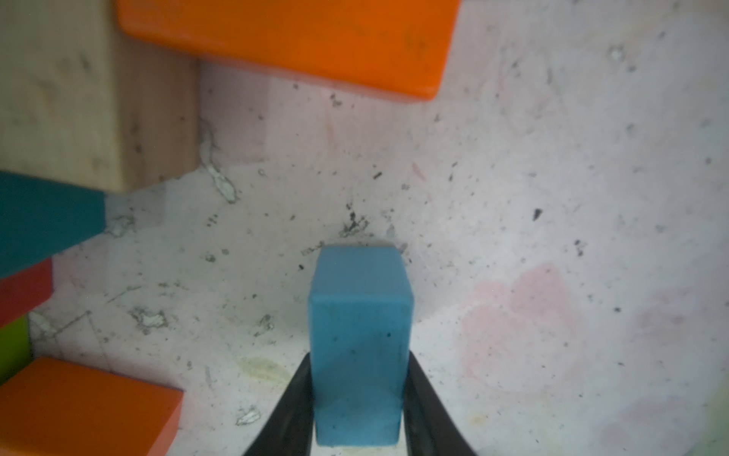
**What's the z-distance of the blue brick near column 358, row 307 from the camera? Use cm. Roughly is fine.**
around 7 centimetres

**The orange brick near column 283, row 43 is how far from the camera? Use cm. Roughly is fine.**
around 5 centimetres

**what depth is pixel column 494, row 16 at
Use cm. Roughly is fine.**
around 7 centimetres

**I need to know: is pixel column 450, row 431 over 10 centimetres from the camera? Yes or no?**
no

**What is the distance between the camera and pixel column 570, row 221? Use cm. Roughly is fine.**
around 9 centimetres

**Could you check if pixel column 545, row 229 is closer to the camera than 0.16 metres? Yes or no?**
yes

